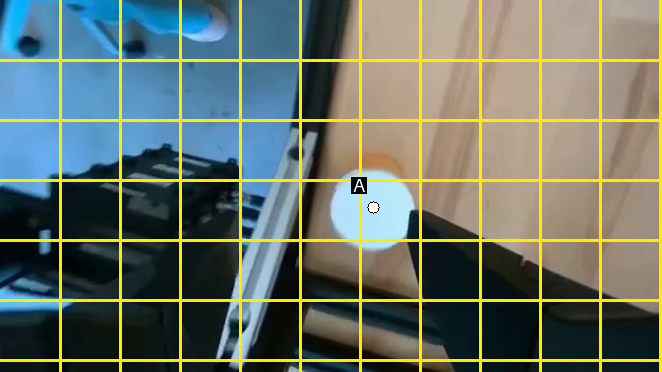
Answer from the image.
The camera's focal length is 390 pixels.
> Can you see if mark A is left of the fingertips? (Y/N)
N
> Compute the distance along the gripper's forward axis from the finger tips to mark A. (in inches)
3.4 inches
